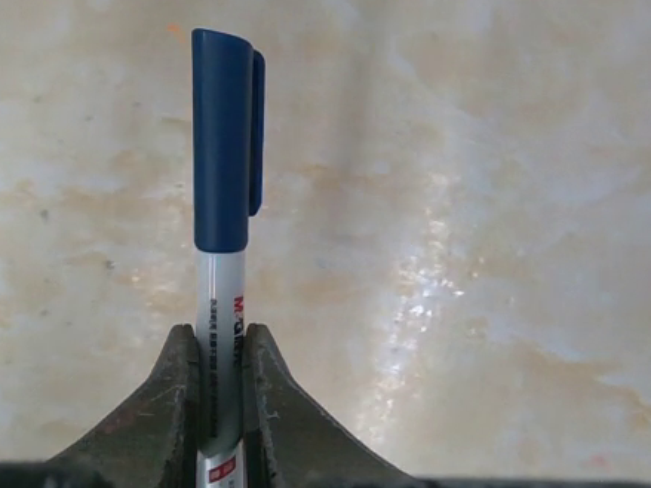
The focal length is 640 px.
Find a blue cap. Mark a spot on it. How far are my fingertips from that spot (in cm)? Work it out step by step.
Where the fingertips would meet: at (227, 337), depth ≈ 14.9 cm
Blue cap: at (229, 67), depth ≈ 11.7 cm
Ahead = object depth - fingertip depth = 11.7 - 14.9 = -3.2 cm
Right of the fingertips ≈ 0.1 cm
Down from the fingertips ≈ -5.4 cm
Straight-line distance = √(ahead² + right² + down²) = √((-3.2)² + 0.1² + (-5.4)²) = 6.3 cm
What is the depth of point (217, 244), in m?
0.125
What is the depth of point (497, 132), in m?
0.205
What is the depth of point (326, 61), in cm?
20.8
